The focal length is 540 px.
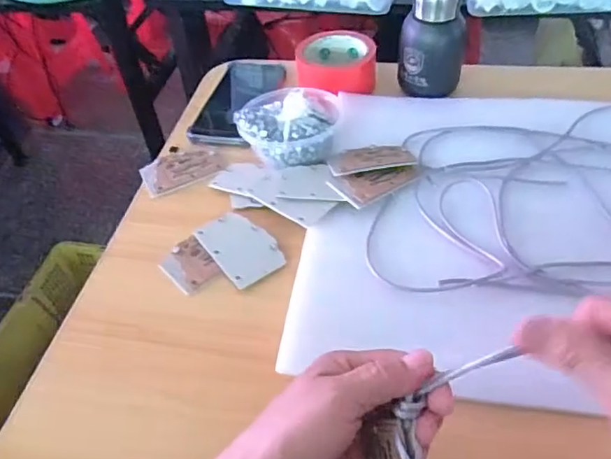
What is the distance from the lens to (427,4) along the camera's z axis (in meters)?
0.59

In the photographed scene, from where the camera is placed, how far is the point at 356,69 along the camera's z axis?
677mm

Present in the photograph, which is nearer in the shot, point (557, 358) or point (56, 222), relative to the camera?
point (557, 358)

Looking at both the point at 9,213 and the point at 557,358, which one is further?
the point at 9,213

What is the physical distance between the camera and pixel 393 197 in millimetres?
526

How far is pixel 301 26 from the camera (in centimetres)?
136.8

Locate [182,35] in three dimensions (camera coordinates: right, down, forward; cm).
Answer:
(-26.3, -41.3, 115.6)

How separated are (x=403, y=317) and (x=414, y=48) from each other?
13.43 inches

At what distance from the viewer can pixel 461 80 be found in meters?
0.66

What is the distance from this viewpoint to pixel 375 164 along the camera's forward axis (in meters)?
0.55

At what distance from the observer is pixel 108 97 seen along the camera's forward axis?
2.18 meters

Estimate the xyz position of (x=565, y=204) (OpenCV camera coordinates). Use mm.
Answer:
(241, -23, 505)

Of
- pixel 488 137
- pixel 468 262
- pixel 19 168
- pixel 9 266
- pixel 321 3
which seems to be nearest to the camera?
pixel 468 262

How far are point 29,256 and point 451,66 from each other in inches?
57.24

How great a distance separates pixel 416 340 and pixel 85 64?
2.03 m

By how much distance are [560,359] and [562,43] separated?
1.05 m

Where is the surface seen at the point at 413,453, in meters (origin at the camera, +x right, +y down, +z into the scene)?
(0.056, 0.116, 0.282)

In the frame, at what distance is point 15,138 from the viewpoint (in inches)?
72.51

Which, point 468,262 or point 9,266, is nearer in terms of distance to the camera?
point 468,262

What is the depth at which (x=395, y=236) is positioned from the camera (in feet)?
1.62

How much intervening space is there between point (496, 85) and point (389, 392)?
501 mm

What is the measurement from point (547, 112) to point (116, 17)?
0.81 metres

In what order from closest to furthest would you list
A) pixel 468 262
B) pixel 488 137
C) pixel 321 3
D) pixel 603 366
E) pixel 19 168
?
1. pixel 603 366
2. pixel 468 262
3. pixel 488 137
4. pixel 321 3
5. pixel 19 168
